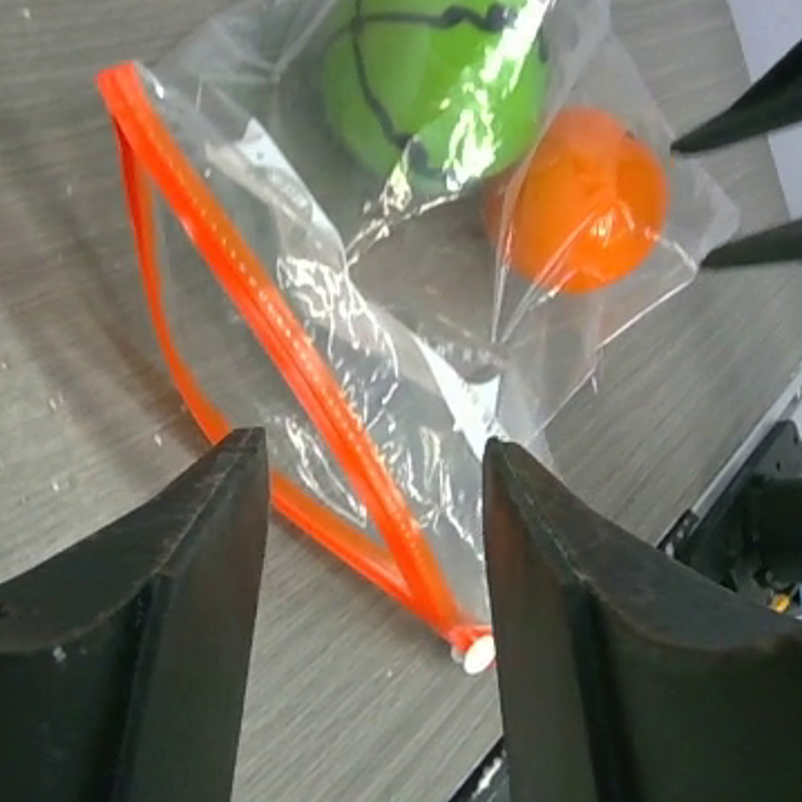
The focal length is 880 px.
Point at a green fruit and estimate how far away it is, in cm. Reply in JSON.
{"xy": [436, 61], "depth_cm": 28.9}
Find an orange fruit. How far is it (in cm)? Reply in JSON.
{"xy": [575, 222], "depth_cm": 35.0}
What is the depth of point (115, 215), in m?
0.266
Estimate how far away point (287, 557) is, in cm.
29.2
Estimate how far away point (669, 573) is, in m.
0.087
